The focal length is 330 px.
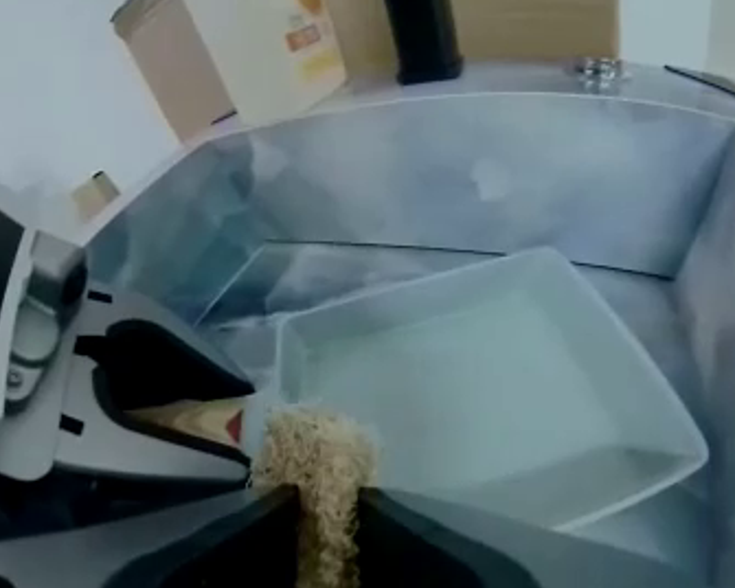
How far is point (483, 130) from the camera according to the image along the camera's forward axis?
0.208 meters

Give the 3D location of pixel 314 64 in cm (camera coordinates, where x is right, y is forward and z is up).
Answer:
(-3.8, 24.0, 18.4)

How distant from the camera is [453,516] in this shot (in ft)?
0.228

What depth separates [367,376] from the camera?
0.217m

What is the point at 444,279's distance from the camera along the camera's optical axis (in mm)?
226

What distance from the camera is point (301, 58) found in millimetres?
225

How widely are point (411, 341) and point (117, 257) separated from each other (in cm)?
23.7

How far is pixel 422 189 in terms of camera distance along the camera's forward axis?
10.23 inches

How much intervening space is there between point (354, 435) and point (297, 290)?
21.9cm

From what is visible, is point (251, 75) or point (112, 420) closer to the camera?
point (112, 420)

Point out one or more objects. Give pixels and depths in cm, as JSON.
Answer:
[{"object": "pale green rectangular pan", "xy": [477, 374], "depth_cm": 20.1}]

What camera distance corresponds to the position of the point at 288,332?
0.729ft

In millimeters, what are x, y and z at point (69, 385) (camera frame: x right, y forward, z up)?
(-119, 99, -34)

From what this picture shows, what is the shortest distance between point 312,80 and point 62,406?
271mm

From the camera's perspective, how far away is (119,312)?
14.2cm

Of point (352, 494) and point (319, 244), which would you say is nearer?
point (352, 494)

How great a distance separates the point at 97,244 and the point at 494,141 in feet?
0.964

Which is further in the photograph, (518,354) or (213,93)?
(213,93)
